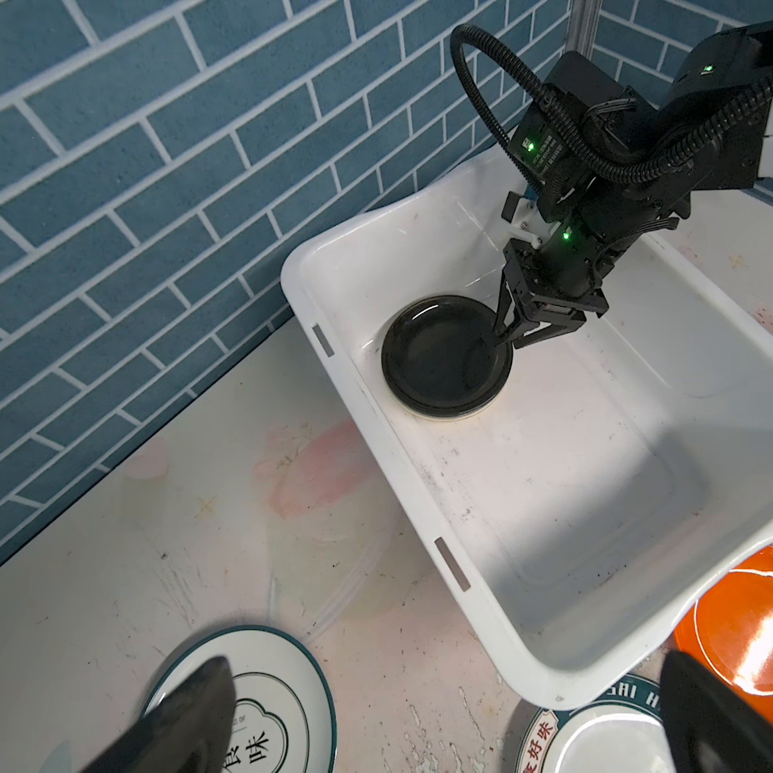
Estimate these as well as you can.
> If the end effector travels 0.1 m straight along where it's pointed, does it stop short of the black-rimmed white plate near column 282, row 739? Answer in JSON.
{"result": true}
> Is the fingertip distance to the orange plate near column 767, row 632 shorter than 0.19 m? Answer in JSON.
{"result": false}
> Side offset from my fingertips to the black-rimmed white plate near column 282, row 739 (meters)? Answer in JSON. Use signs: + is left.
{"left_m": 0.138}
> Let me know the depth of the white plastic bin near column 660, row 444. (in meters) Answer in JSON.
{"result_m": 0.467}
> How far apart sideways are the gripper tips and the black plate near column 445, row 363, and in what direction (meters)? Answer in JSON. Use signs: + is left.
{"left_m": -0.008}
